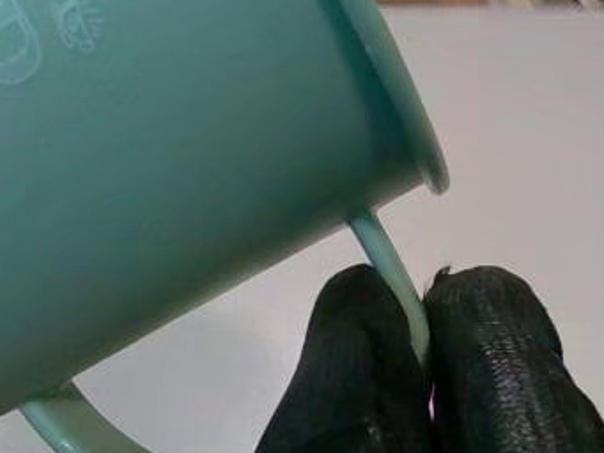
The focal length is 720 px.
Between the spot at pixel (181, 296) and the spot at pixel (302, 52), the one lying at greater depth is the spot at pixel (181, 296).
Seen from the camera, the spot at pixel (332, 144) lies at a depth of 84 millimeters.
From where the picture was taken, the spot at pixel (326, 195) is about 89 millimeters away.
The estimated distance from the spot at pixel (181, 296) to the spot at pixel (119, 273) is 10 millimeters.
